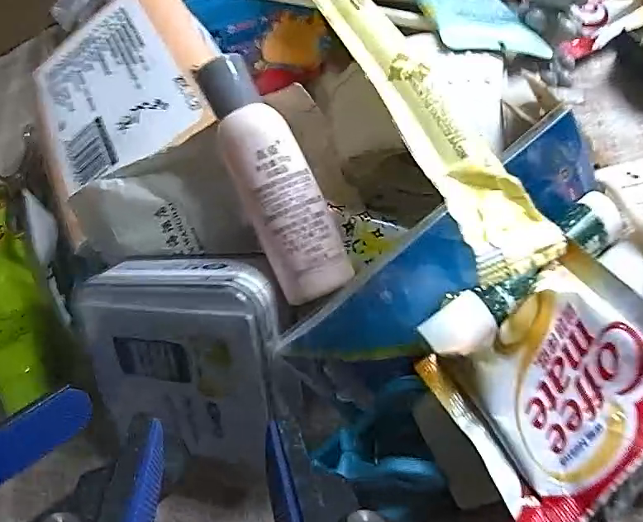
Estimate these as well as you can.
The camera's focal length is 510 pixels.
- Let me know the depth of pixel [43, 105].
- I'd say 19.7 cm.
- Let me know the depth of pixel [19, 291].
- I'd say 21.6 cm.
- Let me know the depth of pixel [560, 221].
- I'd say 12.9 cm.
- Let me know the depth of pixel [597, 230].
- I'd say 12.3 cm.
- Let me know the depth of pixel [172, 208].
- I'd say 16.0 cm.
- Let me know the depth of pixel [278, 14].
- I'd say 21.5 cm.
